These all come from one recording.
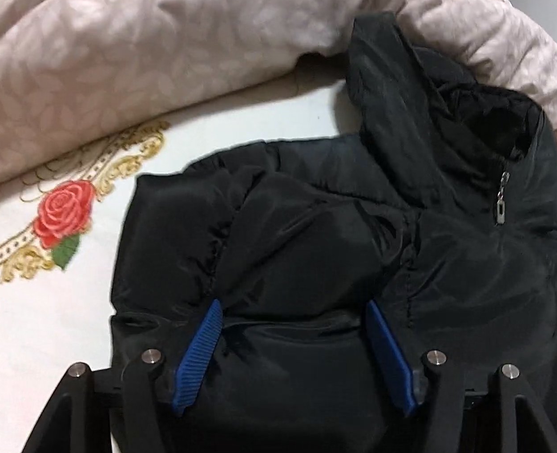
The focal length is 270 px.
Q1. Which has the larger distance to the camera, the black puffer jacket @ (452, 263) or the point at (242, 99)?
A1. Of the two, the black puffer jacket @ (452, 263) and the point at (242, 99), the farther is the point at (242, 99).

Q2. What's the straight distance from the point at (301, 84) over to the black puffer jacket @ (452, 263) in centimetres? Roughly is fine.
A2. Straight-line distance, the point at (301, 84) to the black puffer jacket @ (452, 263): 26 cm.

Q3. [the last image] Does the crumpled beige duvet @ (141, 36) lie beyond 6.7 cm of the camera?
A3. Yep.

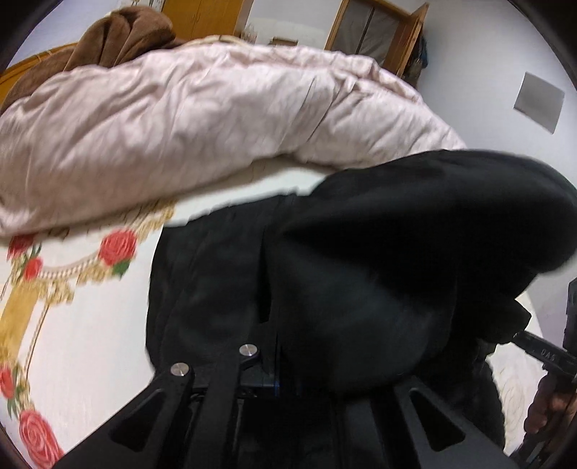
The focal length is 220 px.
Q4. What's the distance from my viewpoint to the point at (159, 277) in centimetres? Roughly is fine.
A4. The estimated depth of the point at (159, 277) from the camera is 18 cm.

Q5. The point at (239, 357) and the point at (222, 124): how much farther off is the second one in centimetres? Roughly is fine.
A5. The distance from the camera to the point at (222, 124) exceeds that to the point at (239, 357) by 21 cm.

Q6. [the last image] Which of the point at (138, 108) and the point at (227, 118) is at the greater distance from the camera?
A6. Of the point at (138, 108) and the point at (227, 118), the one farther from the camera is the point at (227, 118).

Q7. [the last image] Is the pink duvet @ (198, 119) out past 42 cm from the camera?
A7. Nope.

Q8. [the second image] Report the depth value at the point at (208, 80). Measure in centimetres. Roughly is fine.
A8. Seen from the camera, the point at (208, 80) lies at a depth of 25 cm.

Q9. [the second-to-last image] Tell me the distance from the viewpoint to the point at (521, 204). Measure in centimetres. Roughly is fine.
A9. The depth of the point at (521, 204) is 17 cm.

